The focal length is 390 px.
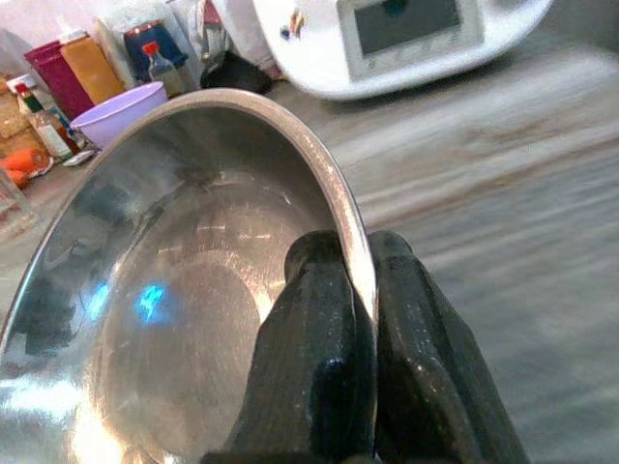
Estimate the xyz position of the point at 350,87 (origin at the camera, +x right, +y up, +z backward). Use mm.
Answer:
(34, 117, -332)

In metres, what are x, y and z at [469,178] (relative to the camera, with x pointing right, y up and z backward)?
(0.088, 0.026, -0.215)

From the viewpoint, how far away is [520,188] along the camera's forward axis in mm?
194

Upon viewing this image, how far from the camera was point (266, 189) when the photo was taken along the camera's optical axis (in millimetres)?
139

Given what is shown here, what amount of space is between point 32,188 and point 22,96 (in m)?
0.15

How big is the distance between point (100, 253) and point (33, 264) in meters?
0.02

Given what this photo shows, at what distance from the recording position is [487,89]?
0.30m

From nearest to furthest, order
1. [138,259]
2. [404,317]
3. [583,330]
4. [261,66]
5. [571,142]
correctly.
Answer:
[404,317] < [583,330] < [138,259] < [571,142] < [261,66]

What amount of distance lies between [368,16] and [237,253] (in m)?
0.27

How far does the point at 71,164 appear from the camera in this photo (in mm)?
570

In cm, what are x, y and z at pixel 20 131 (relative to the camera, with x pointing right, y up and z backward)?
(-46.0, 14.8, -61.8)

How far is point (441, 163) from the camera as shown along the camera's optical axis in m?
0.24

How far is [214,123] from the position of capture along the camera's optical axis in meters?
0.12

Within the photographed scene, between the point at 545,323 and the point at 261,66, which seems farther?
the point at 261,66

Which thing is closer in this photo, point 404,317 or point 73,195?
point 404,317

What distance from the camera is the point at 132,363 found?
0.501 feet

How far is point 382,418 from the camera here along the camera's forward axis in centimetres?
6.5

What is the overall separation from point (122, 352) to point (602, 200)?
0.21 meters

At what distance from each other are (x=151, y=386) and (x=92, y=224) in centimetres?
7.0

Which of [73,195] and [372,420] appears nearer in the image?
[372,420]

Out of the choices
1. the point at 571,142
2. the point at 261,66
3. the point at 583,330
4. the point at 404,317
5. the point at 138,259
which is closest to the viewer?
the point at 404,317

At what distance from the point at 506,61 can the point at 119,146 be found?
1.021 ft

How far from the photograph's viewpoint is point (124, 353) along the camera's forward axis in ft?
0.51
